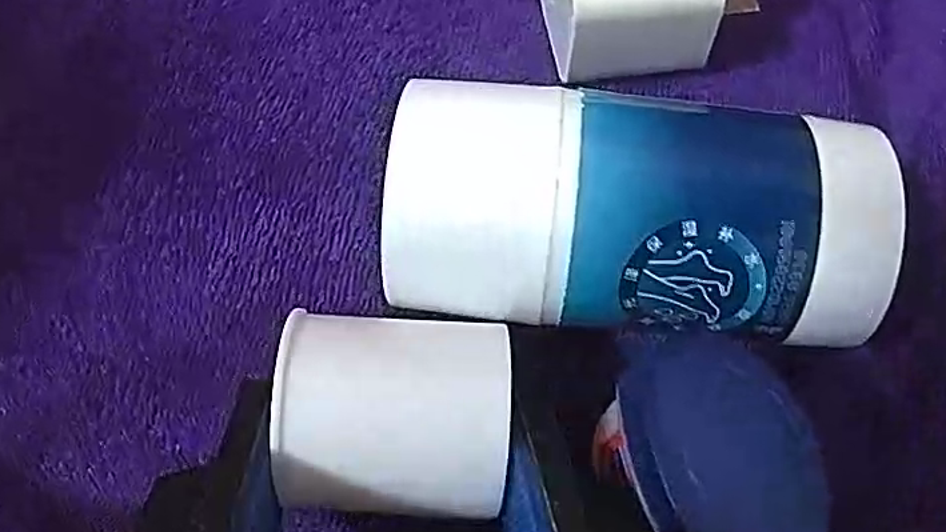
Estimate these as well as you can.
Input: Right or left: which way would the white charger cube located at (630, 6) need to move to be horizontally centred in the frame?
Output: Left.
Input: The round blue lid is where the white charger cube located at (630, 6) needs to go. Does it have to move closer to the camera or farther from the camera?
Output: Closer.
Input: The small white cylinder is the destination. Which way should the blue-and-white bottle be pushed: left or right?
Output: Left.
Input: What horizontal direction, left or right, takes the small white cylinder to the round blue lid in this picture?
Output: Right.
Input: The blue-and-white bottle remains still. In the picture, must the white charger cube located at (630, 6) travel down or up to get to it?
Output: Down.
Input: To get the small white cylinder to the blue-and-white bottle, which way does it have to go in the frame: down or up?
Output: Up.
